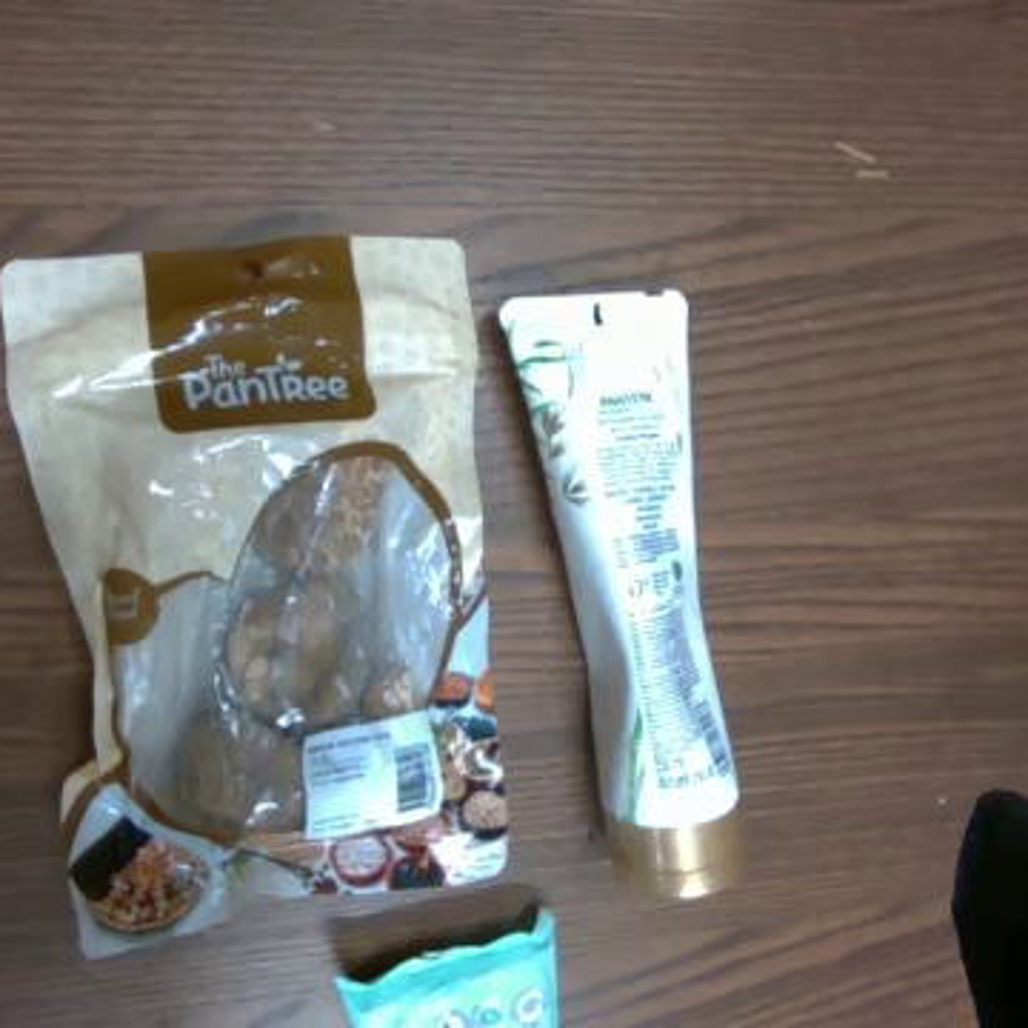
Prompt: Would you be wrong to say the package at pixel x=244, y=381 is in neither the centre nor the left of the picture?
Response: yes

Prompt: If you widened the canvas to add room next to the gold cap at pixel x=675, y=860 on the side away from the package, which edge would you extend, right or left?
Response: right

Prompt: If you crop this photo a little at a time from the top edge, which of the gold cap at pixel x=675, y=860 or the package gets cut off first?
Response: the package

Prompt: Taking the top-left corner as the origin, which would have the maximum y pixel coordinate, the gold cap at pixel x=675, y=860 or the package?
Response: the gold cap

